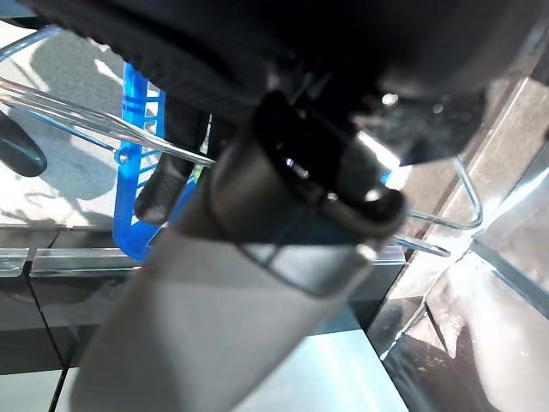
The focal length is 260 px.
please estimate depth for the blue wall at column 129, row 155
0.230 m
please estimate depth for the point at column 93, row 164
0.456 m
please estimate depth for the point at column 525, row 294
0.540 m
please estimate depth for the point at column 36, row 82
0.374 m
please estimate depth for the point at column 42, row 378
0.509 m
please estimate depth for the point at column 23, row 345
0.482 m
